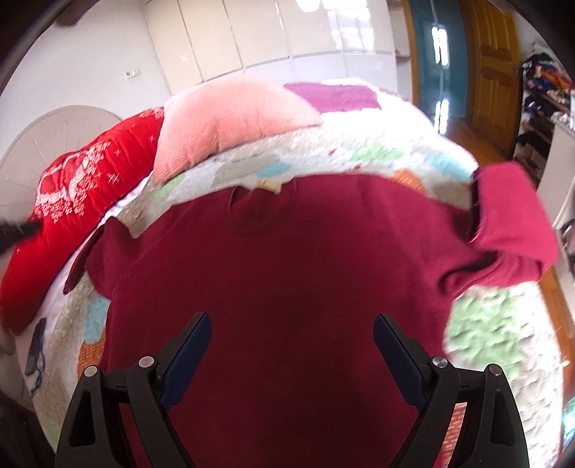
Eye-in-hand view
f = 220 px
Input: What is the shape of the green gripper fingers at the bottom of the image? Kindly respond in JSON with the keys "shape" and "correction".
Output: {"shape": "elongated, with slanted, rounded tips", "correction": "The gripper fingers are black, not green."}
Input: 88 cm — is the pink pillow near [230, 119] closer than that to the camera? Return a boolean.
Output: True
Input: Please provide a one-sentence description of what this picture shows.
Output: A dark red long-sleeved garment is spread out on a bed with a multicoloured patterned cover and several pillows, while the black fingers of a gripper extend into the foreground.
